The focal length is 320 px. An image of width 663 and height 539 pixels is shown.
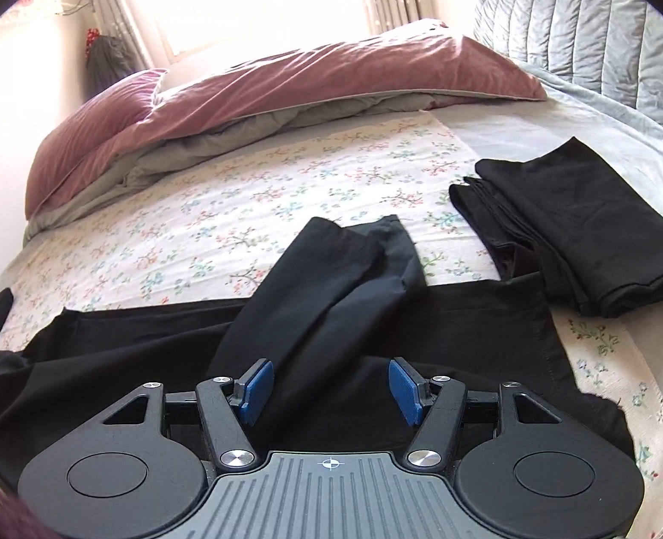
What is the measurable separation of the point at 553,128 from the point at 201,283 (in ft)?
2.288

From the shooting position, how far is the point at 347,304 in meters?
0.250

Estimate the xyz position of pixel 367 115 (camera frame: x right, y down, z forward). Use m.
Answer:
(0.083, -0.364, 0.688)

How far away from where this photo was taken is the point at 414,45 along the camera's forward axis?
63.6 cm

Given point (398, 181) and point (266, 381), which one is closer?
point (266, 381)

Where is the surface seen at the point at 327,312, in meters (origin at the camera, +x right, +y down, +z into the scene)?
(-0.004, 0.034, 0.251)

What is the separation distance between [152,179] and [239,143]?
0.252 meters

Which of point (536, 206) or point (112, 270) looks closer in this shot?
point (536, 206)

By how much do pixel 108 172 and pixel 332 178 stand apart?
674 millimetres

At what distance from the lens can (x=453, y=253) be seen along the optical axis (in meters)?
0.293

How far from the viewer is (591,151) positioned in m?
0.339

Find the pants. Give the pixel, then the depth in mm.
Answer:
(481,327), 221 mm

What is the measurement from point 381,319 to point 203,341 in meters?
0.135

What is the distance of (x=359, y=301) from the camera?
248 mm

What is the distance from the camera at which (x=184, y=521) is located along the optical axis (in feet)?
0.117

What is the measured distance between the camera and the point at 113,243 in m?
0.511

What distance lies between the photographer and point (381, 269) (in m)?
0.285
